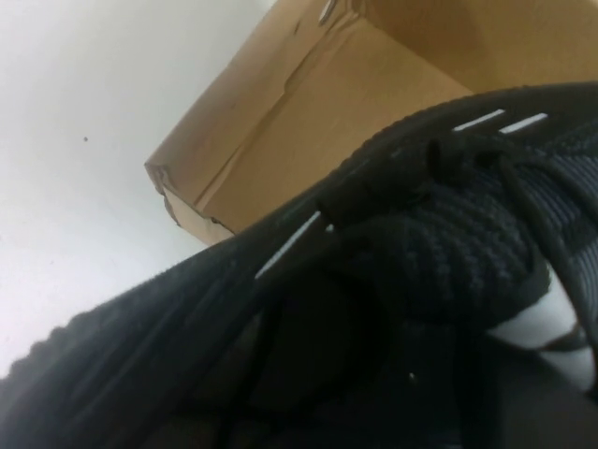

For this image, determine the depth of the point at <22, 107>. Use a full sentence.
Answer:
The point at <22, 107> lies at roughly 0.384 metres from the camera.
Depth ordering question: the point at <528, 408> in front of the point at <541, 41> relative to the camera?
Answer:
yes
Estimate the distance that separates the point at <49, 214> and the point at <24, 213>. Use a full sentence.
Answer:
Measured in 3D, the distance from the point at <49, 214> to the point at <24, 213> is 0.015 metres.
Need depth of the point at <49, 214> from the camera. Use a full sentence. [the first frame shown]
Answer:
Along the camera's viewing axis, the point at <49, 214> is 0.371 metres out.
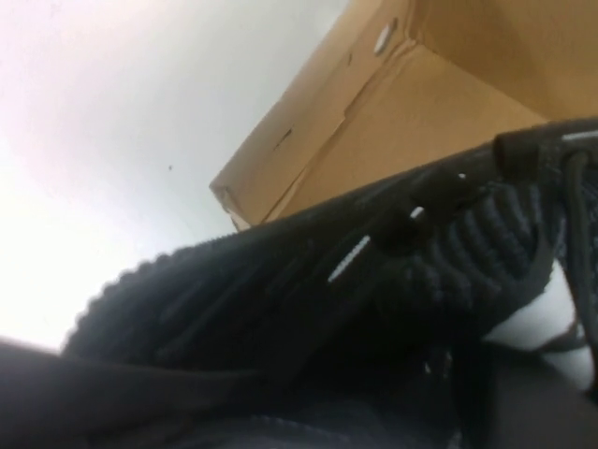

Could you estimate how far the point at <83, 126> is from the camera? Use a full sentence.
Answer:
In this image, the depth of the point at <83, 126> is roughly 0.446 metres.
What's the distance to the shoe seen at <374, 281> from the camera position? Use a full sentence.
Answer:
The photo places the shoe seen at <374, 281> at a depth of 0.127 metres.
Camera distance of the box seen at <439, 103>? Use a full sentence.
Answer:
The depth of the box seen at <439, 103> is 0.443 metres.
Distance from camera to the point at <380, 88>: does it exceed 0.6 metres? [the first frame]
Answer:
no
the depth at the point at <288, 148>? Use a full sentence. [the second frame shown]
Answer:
Measured from the camera, the point at <288, 148> is 0.341 metres away.
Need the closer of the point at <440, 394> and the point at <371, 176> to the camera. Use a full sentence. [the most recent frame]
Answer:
Between the point at <440, 394> and the point at <371, 176>, the one closer to the camera is the point at <440, 394>.
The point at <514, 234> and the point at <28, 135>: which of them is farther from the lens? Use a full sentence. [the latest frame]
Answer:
Between the point at <514, 234> and the point at <28, 135>, the more distant from the lens is the point at <28, 135>.
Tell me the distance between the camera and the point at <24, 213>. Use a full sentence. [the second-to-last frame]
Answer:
In camera coordinates, the point at <24, 213> has a depth of 0.369 metres.
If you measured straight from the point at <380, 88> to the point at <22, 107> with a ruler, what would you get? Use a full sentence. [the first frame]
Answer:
The actual distance between the point at <380, 88> and the point at <22, 107> is close to 0.252 metres.
